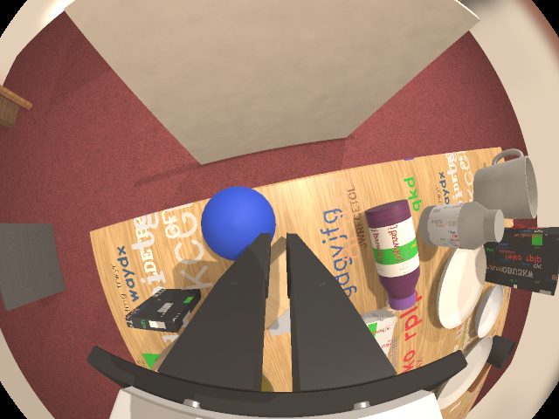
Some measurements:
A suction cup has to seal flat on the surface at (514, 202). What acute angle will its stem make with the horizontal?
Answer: 1 degree
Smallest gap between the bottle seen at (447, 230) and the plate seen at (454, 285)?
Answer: 2.4cm
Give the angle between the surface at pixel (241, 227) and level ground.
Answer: 9 degrees
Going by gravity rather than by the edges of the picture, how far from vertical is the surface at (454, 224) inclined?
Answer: 0 degrees
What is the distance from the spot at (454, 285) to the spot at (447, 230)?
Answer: 12.9cm
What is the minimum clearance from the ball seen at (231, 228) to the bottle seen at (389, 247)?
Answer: 8.4cm
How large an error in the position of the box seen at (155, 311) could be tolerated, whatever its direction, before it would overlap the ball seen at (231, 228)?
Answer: 4.7cm
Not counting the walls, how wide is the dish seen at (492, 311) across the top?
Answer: 10.8cm
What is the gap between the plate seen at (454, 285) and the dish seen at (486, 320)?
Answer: 3.7cm
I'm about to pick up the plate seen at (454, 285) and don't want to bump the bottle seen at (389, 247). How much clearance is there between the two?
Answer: 5.8cm
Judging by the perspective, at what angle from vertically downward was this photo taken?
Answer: 7 degrees
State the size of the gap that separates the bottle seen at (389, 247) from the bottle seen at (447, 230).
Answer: 3.6cm
